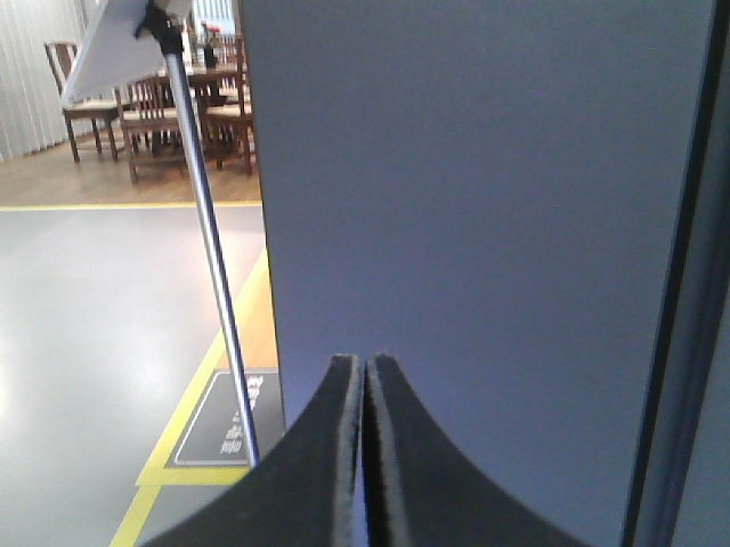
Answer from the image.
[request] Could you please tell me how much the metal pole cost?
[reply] I can't tell from the photo.
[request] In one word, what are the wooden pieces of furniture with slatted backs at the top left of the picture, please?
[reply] Chairs
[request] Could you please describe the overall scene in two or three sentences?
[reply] A large, flat blue-grey panel fills much of the view, with a thin metal pole holding a tilted pale board to its left. The grey floor has yellow stripes, and wooden furniture stands in the background. Dark gripper fingers point up from the bottom edge.
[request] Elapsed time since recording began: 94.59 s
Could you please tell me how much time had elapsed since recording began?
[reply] The elapsed time was 94.59 s.
[request] How far is the point at (479, 228) from me, looking through this camera?
[reply] 20.9 inches
